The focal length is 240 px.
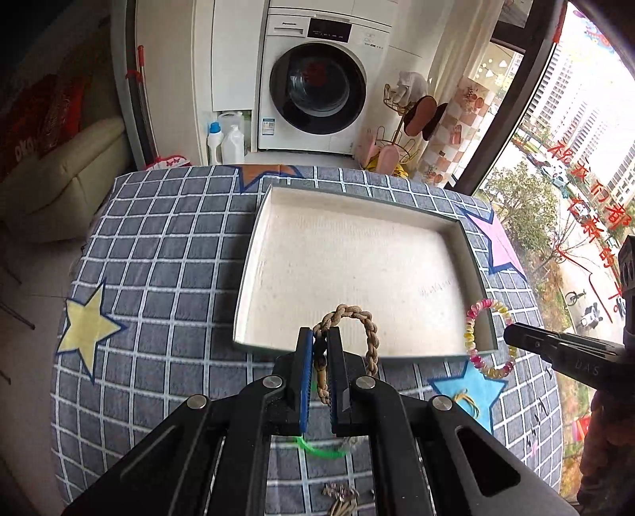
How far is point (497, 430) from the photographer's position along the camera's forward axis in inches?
7.78

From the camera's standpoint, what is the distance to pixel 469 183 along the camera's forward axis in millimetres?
1048

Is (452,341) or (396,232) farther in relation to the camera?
(396,232)

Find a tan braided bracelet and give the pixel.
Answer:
(367, 330)

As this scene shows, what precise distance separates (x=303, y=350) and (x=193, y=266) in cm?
21.9

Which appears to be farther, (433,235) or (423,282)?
(433,235)

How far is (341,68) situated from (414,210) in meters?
0.924

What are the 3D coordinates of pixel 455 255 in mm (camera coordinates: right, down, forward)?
(205, -24, 331)

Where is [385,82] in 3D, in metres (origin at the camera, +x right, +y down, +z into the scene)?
(0.344, -0.990, 0.971)

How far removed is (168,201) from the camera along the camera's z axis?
305 mm

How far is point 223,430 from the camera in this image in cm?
5.9

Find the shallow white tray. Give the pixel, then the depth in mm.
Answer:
(254, 254), 265 mm

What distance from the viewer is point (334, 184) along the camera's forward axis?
0.370 m

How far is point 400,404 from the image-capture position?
62 millimetres

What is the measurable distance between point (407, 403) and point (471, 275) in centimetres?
29.4

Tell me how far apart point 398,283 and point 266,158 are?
128.1 centimetres

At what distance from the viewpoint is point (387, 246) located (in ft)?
1.037

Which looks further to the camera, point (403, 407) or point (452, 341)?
point (452, 341)

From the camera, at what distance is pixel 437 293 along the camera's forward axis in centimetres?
28.8

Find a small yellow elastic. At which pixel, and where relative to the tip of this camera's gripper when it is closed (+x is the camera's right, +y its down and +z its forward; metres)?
[466,399], offset (0.171, 0.114, 0.088)
